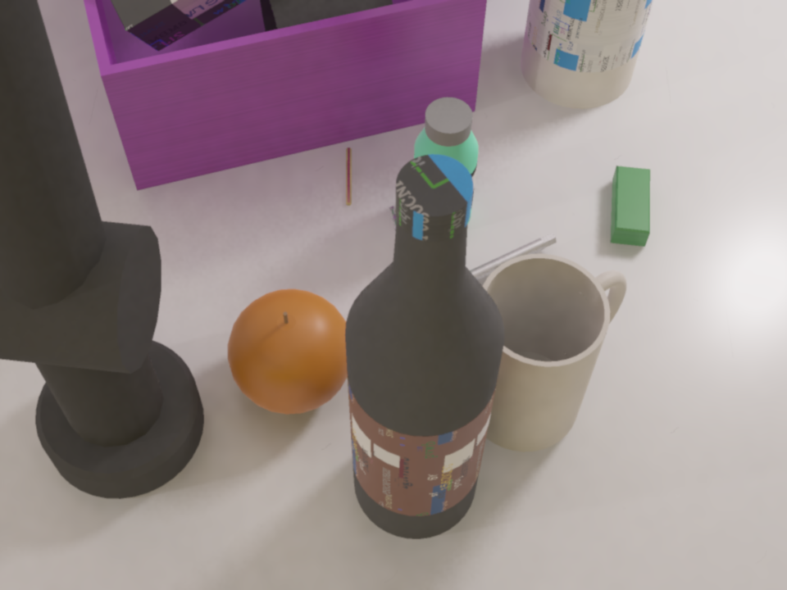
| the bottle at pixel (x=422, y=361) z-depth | 0.486 metres |
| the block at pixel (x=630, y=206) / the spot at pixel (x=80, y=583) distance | 0.438 metres |
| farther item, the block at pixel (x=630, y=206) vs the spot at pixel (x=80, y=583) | the block at pixel (x=630, y=206) |
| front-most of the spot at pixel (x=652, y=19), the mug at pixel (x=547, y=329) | the mug at pixel (x=547, y=329) |
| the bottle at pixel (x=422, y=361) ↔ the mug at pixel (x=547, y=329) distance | 0.223 metres |
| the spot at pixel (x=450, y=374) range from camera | 0.492 metres |
